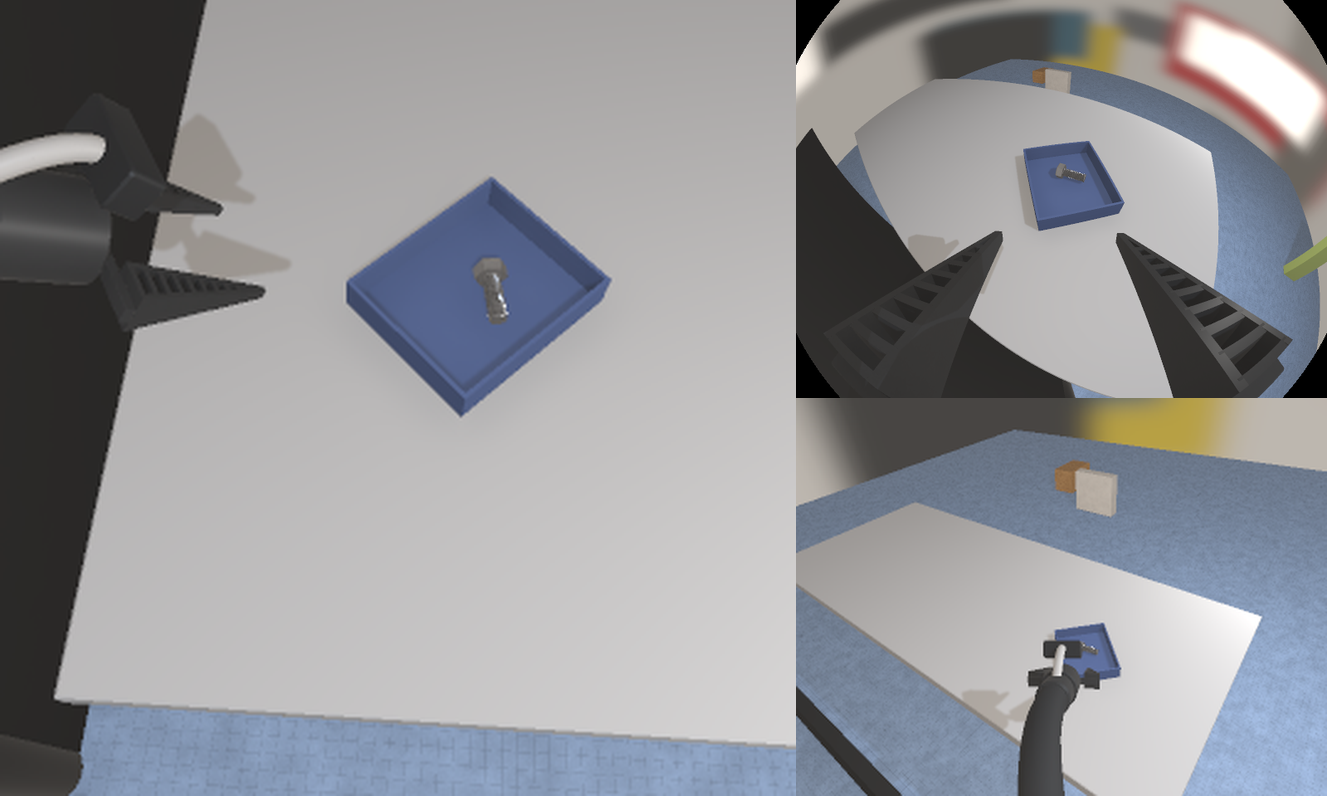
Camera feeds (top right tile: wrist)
The photo places the bolt at (1069, 173) at a depth of 0.336 m.
Of the surface at (972, 161) and the surface at (852, 219), the one sitting further away is the surface at (852, 219).
The distance between the lens and the surface at (960, 197) is 0.317 m.
